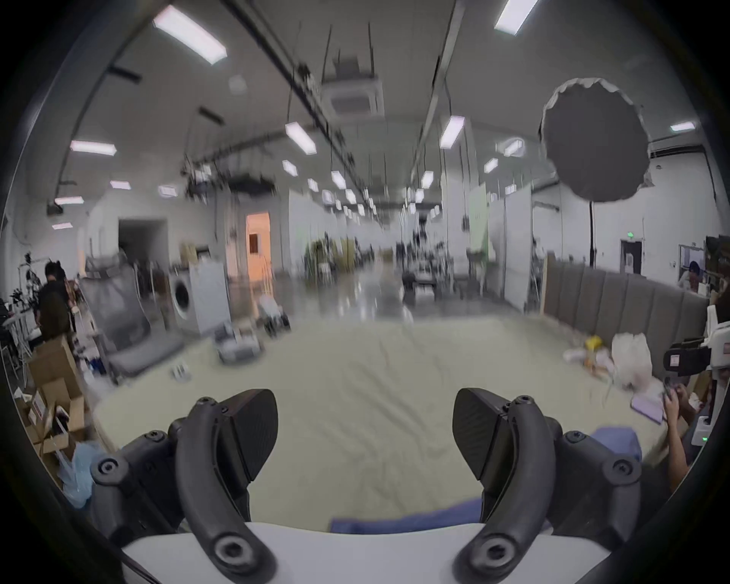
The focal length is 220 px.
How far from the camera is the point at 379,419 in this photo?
0.482 metres

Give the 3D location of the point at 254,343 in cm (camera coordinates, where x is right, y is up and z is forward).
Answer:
(-45.1, -20.5, 78.4)

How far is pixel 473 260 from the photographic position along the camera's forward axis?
379.2cm

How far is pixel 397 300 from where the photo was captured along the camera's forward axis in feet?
12.837

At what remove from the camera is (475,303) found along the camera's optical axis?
339.8 centimetres

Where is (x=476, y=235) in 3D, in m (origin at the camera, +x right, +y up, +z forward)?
(2.289, 1.181, 3.956)

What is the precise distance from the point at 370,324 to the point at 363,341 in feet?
0.734

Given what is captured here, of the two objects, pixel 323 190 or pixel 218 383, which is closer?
pixel 218 383

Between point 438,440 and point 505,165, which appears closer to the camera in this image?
point 438,440

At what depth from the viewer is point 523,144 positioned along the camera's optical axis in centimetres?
495.5

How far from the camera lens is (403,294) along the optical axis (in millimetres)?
4382

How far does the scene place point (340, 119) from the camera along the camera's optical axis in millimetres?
3028

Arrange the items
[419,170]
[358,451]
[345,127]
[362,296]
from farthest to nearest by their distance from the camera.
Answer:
[419,170]
[345,127]
[362,296]
[358,451]

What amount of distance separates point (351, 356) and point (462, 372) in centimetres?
42.3

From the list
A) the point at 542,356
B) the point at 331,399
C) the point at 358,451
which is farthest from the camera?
the point at 542,356

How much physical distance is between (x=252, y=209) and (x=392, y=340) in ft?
25.480

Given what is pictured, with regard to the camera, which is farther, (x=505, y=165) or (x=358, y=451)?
(x=505, y=165)

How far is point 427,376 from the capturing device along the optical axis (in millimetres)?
659

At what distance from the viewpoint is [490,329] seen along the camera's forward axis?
100.1 centimetres

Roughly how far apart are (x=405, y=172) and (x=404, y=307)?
5.803 m

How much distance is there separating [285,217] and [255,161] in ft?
8.211

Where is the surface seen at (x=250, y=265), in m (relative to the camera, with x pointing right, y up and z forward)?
(-4.012, 0.931, 6.827)

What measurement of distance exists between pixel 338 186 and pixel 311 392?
7.766 m
